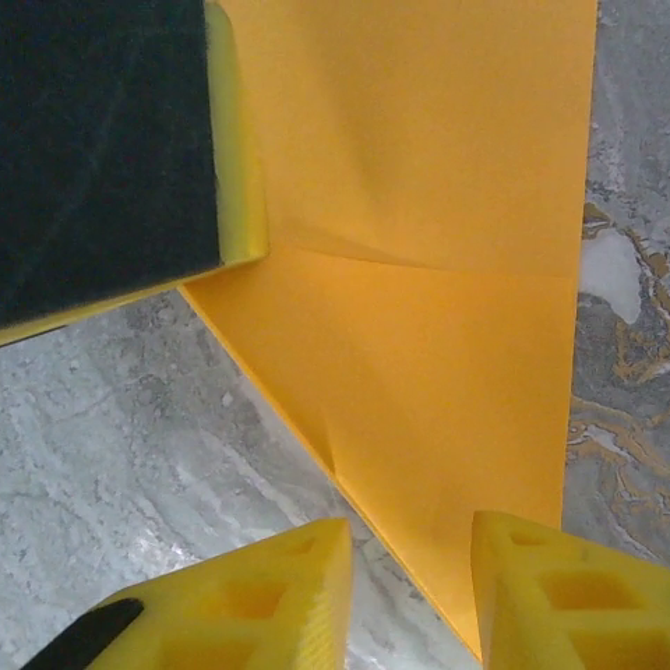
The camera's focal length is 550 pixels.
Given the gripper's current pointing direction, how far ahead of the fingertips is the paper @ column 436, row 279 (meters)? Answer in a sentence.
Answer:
The paper @ column 436, row 279 lies ahead of the gripper tips, along the gripper axis, by 0.047m.
